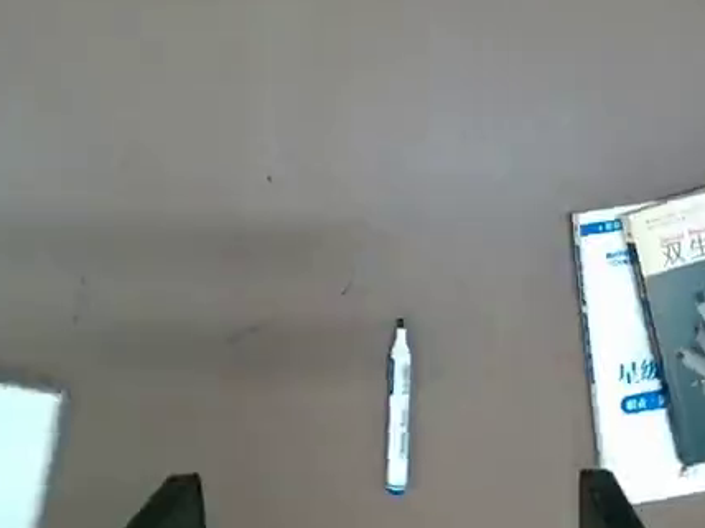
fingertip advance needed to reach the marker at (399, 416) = 32.3 centimeters.
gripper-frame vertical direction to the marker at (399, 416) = Down.
